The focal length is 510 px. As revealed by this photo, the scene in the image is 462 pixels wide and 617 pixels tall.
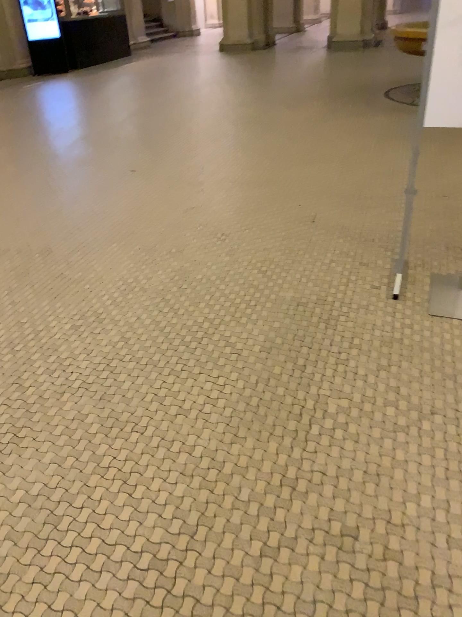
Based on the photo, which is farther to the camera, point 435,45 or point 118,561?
point 435,45

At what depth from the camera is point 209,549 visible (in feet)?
4.52

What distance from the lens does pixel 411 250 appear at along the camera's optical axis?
284cm

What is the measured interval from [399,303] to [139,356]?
1.21 meters

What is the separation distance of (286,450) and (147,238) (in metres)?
1.90

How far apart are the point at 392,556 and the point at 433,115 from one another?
1.66m

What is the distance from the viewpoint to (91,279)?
2.77 m

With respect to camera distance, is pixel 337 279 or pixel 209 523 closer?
pixel 209 523

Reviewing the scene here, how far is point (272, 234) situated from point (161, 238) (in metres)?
0.69

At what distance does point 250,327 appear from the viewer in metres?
2.29

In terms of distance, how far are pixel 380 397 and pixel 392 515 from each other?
1.62ft

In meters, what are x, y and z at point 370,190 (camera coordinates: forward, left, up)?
(3.69, -1.02, 0.81)

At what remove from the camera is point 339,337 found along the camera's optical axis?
7.15ft

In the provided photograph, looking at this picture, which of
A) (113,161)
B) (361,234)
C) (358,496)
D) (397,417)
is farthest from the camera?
(113,161)

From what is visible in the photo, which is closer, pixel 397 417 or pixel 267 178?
pixel 397 417

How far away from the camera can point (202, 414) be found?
1826 millimetres

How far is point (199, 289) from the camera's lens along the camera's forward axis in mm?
2609

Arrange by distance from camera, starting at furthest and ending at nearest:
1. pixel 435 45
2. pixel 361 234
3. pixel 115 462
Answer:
1. pixel 361 234
2. pixel 435 45
3. pixel 115 462

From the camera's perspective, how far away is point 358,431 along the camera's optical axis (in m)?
1.72

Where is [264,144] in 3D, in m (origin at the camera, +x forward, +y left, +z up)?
(4.78, -0.33, 1.47)

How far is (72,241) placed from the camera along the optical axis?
10.6ft

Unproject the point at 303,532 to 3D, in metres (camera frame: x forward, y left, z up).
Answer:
(1.41, -0.20, -0.64)

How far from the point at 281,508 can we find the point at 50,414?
36.2 inches
